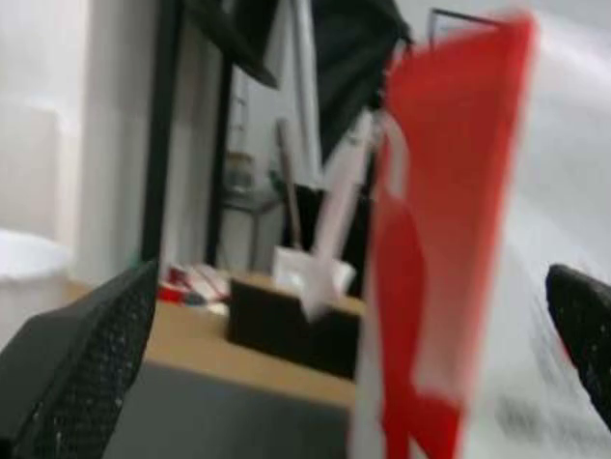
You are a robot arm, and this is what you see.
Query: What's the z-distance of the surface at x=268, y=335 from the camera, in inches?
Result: 27.3
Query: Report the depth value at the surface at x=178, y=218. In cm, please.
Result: 116.3
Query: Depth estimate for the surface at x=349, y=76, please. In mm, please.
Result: 1339
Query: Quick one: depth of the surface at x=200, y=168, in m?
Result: 1.301
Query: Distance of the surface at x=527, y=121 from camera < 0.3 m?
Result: yes
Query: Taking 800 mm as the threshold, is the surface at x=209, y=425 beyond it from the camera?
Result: no
